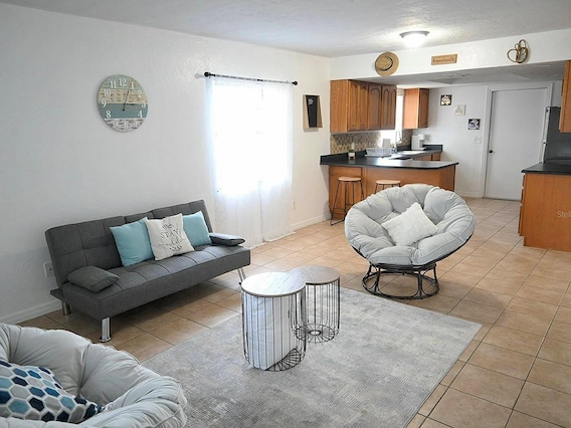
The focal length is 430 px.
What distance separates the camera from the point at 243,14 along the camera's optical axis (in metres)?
3.63

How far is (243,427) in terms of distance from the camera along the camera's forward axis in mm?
2245

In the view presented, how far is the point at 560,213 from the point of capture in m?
5.13

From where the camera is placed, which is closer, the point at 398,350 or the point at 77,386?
the point at 77,386

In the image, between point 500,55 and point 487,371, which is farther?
point 500,55

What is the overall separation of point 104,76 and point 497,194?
24.4 ft

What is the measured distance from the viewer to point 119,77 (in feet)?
12.9

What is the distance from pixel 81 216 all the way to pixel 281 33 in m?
2.72

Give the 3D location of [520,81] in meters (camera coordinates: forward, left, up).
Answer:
(7.60, -4.10, 2.31)

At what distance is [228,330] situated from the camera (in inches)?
131

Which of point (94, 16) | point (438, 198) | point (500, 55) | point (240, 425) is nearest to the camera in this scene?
point (240, 425)

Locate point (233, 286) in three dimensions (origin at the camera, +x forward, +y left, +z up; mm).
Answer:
(4253, 518, -727)

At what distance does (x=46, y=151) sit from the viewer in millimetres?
3501

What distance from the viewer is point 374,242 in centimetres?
395

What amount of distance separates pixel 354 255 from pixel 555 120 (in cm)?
468

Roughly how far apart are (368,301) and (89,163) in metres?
2.79

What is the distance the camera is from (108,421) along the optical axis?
1.48 metres

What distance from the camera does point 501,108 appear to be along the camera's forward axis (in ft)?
26.6

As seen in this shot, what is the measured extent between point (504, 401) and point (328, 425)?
1034 millimetres

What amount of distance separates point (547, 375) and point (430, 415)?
0.92m

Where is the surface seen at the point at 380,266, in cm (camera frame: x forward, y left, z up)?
(383, -84, -47)

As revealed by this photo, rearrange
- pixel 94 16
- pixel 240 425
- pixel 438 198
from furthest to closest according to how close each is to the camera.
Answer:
pixel 438 198 > pixel 94 16 > pixel 240 425

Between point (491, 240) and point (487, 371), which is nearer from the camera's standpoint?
point (487, 371)
